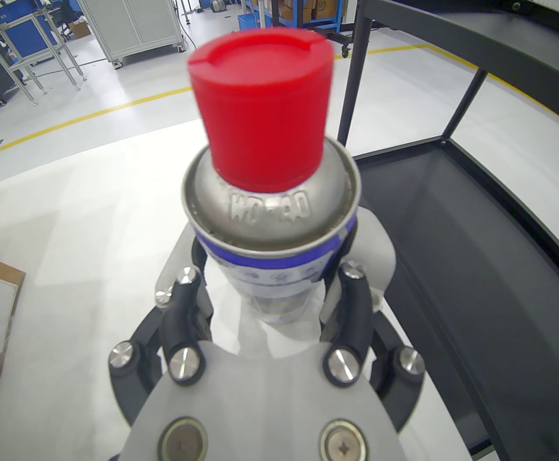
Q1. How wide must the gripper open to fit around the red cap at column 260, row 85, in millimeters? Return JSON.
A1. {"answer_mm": 31}

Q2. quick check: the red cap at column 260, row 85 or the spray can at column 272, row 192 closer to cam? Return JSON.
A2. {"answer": "red cap"}

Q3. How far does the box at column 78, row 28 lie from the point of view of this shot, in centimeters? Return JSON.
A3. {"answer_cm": 331.8}

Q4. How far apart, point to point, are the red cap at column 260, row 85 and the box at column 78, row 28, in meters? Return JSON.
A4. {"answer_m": 5.815}

